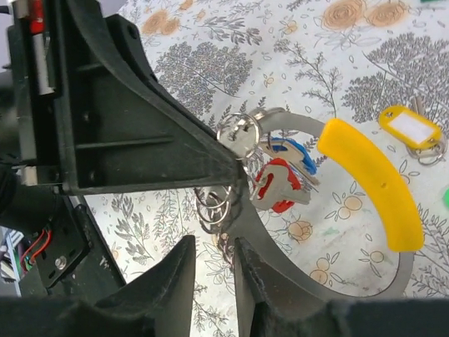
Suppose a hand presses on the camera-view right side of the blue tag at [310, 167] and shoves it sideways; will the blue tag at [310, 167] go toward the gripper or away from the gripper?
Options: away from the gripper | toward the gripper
toward the gripper

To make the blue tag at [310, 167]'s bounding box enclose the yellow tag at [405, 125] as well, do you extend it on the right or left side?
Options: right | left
right

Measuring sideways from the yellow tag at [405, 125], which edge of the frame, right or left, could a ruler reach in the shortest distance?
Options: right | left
right

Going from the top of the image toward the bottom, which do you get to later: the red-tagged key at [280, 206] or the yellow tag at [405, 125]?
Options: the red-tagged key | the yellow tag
the red-tagged key

